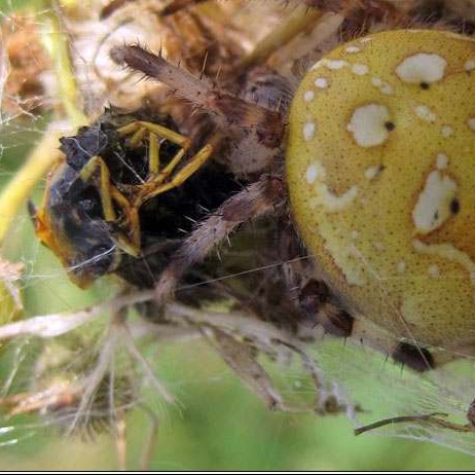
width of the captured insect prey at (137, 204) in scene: 0.8 cm
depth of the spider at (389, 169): 4.7 cm
